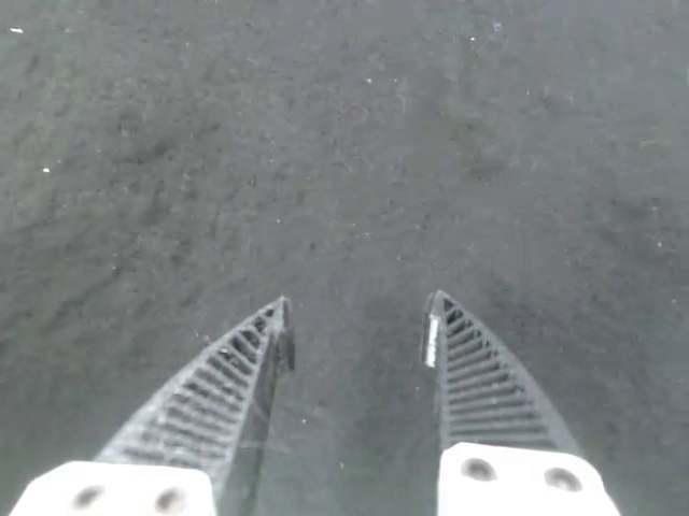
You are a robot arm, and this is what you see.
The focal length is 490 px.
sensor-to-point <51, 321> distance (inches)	7
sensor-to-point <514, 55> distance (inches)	8
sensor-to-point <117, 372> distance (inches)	6
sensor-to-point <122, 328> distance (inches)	7
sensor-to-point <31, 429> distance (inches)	6
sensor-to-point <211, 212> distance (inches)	7
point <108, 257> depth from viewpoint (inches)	7
